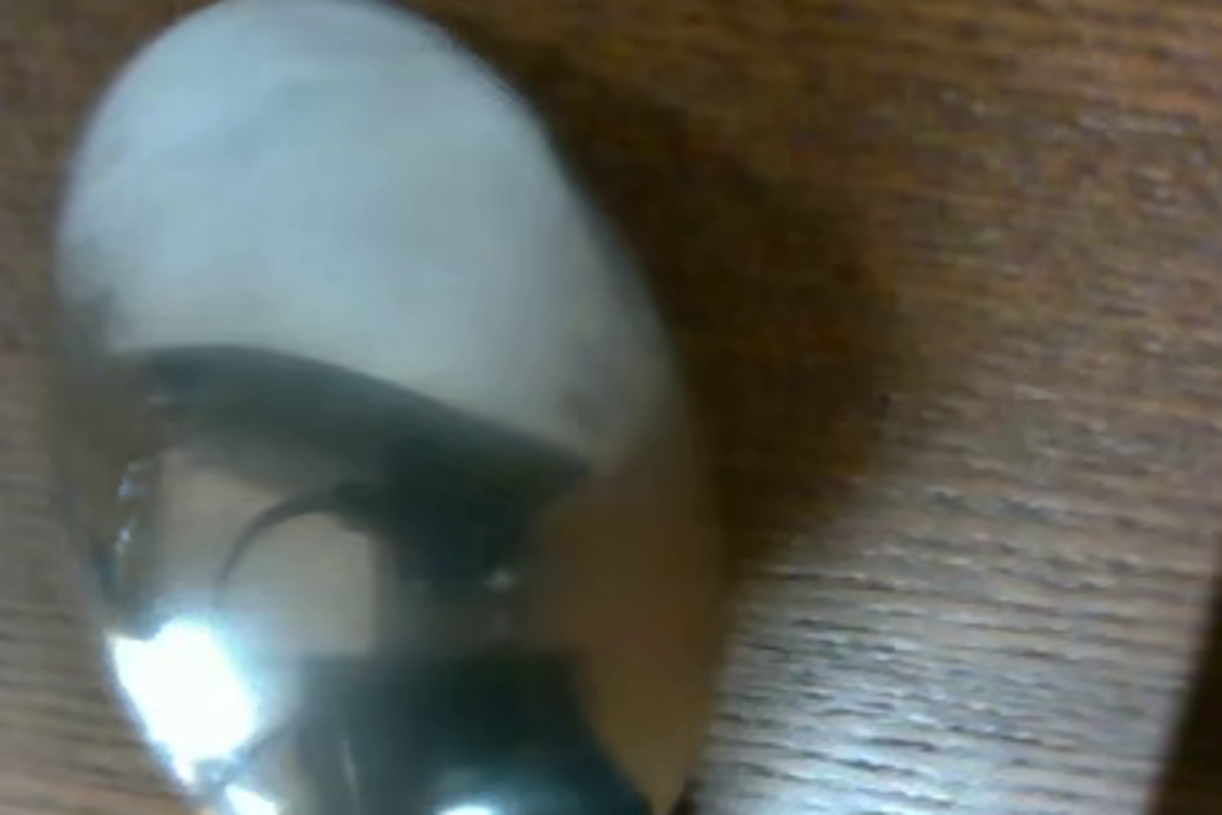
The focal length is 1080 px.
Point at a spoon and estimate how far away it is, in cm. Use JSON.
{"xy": [391, 496], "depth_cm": 7.0}
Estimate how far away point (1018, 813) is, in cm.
9.5
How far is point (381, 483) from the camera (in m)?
0.07
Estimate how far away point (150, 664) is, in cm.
7.5
